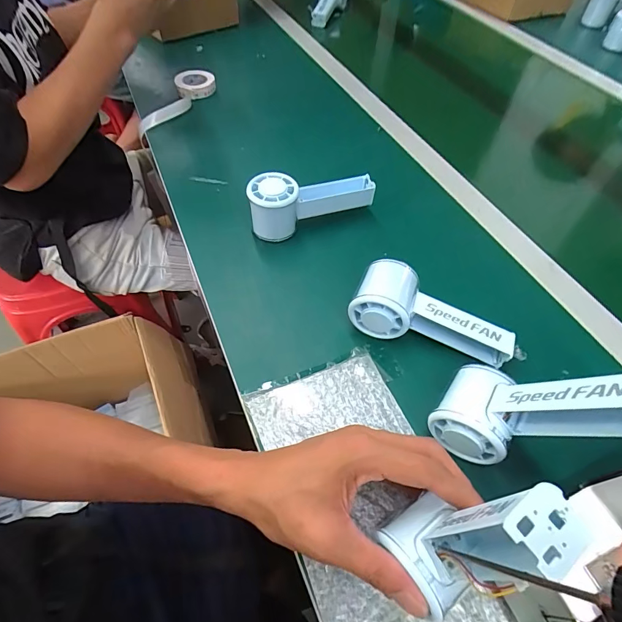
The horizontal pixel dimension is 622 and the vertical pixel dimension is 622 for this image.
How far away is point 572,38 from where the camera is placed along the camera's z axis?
0.96 metres

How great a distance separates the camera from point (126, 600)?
0.36m

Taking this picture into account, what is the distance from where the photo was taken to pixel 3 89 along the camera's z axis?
0.42m

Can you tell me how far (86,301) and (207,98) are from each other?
1.506 ft

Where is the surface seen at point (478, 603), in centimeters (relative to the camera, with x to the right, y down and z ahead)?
(11.4, 19.8, 26.2)

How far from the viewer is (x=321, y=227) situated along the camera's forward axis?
48.7 cm

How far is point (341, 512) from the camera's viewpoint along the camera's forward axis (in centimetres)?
23.7

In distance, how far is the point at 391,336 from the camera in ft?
1.22

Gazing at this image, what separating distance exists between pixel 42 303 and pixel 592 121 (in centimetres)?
161.7

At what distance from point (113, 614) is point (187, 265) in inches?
20.42

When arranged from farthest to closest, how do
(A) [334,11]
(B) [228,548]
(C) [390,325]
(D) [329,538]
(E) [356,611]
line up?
(A) [334,11], (B) [228,548], (C) [390,325], (E) [356,611], (D) [329,538]

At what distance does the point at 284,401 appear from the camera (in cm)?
34.0

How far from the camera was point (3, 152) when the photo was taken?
1.296 feet

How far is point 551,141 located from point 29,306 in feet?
5.37

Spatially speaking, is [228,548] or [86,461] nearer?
[86,461]

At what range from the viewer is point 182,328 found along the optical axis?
1.22 meters

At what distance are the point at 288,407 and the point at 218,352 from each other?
0.85m

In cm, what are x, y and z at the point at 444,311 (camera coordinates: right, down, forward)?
(12.6, 0.0, 36.5)

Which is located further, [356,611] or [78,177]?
[78,177]

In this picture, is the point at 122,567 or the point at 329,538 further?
the point at 122,567

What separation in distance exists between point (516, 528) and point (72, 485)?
1.016 feet

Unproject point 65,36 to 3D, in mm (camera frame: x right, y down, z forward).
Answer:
(-385, -430, 593)

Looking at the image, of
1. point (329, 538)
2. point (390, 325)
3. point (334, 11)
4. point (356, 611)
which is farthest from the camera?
point (334, 11)
